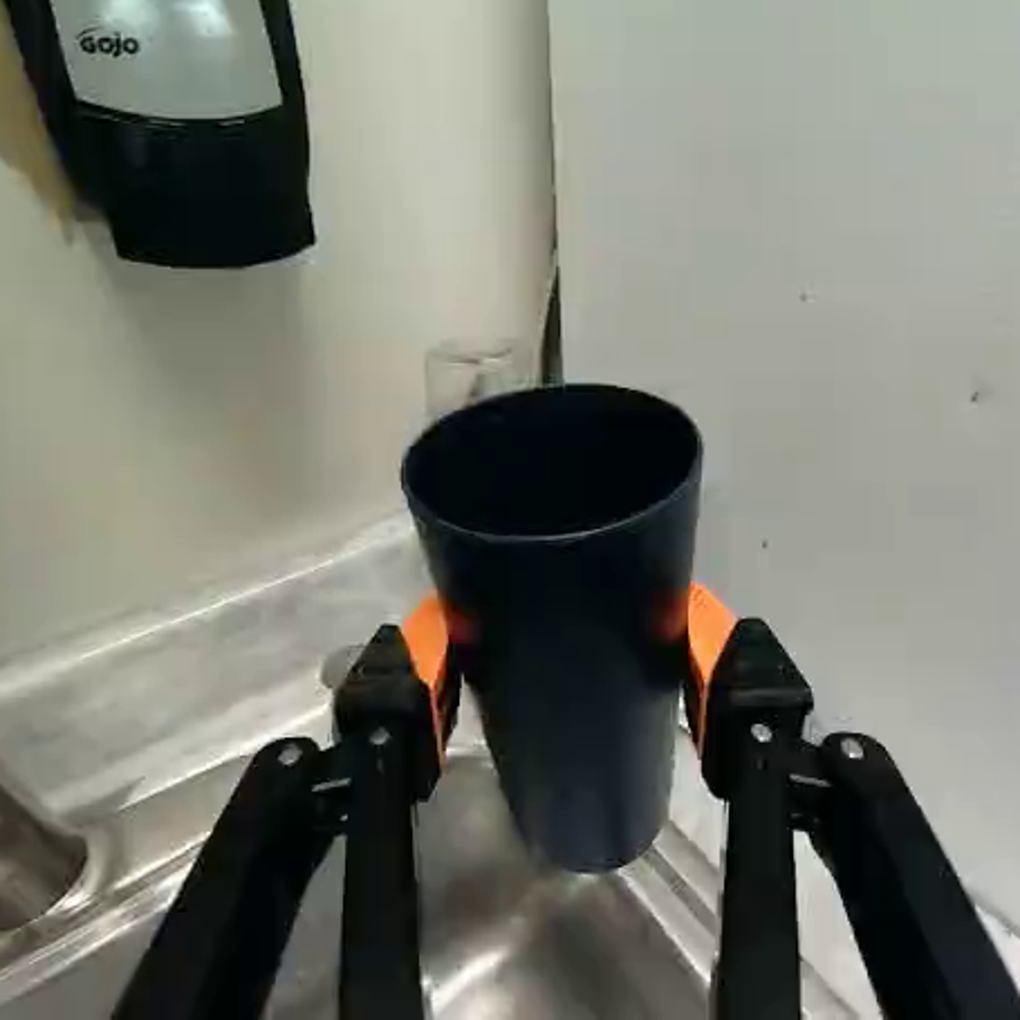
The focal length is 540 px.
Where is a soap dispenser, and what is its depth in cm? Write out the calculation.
Pixel: (173, 102)
Endpoints: (42, 118), (301, 75)
Span in pixels = sqrt((301 - 42)^2 + (118 - 75)^2) = 263 px
Real span ≈ 10.7 cm
Depth = focal length * real span / span in pixels = 540 * 10.7 / 263 = 22.0 cm
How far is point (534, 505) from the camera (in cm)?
18.7
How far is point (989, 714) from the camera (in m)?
0.25
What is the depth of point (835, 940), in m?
0.27
